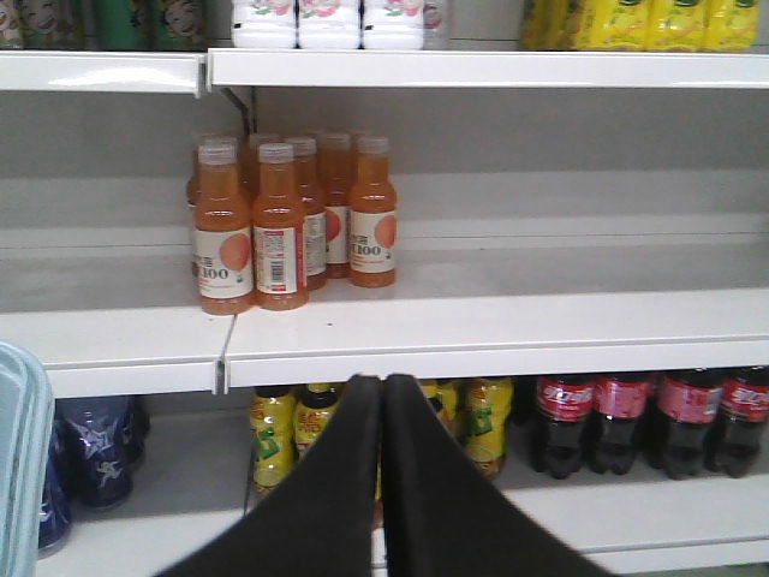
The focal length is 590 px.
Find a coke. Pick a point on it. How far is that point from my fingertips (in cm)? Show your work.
Where the fingertips would meet: pixel (381, 418), depth ≈ 12.0 cm
Coke: pixel (565, 396), depth ≈ 83.0 cm
Ahead = object depth - fingertip depth = 83.0 - 12.0 = 71.0 cm
Right of the fingertips ≈ 25.6 cm
Down from the fingertips ≈ 14.5 cm
Distance = sqrt(ahead^2 + right^2 + down^2) = sqrt(71.0^2 + 25.6^2 + 14.5^2) = 76.9 cm
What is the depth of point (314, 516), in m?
0.070
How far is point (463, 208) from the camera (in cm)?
94.6
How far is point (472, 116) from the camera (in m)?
0.899
